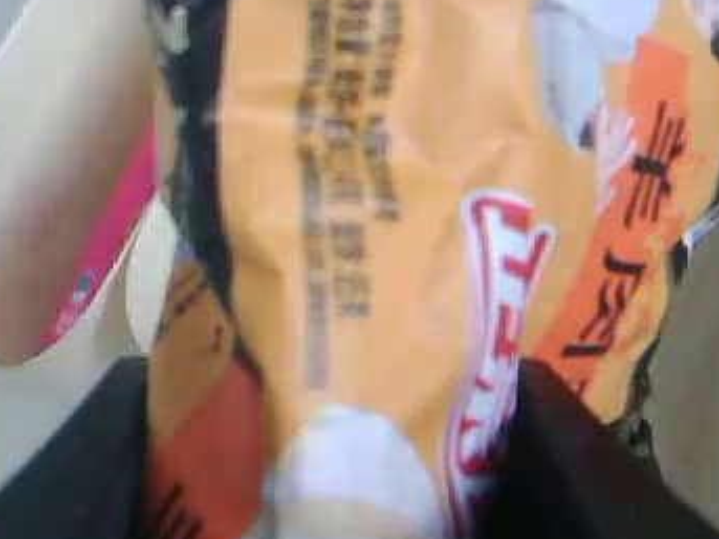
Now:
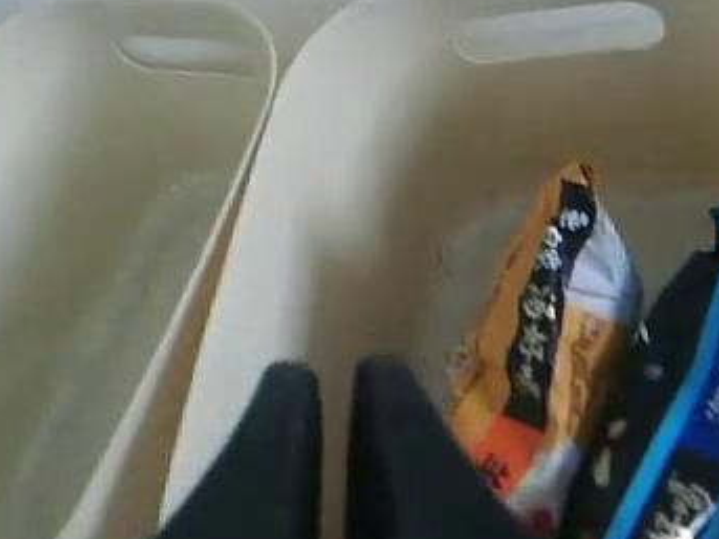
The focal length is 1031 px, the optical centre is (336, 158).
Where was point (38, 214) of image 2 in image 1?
hidden
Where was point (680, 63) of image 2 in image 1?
out of view
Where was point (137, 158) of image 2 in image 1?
hidden
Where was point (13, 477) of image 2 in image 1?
hidden
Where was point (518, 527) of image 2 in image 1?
on the gripper
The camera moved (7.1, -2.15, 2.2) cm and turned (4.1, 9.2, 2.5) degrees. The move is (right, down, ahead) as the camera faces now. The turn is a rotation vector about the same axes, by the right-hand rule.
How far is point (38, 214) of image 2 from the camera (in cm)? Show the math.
Same point in image 1: hidden, so can't triangulate
Estimated depth ≈ 50.1 cm
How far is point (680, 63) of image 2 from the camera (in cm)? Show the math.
Same point in image 1: out of view, so can't triangulate
Estimated depth ≈ 37.3 cm
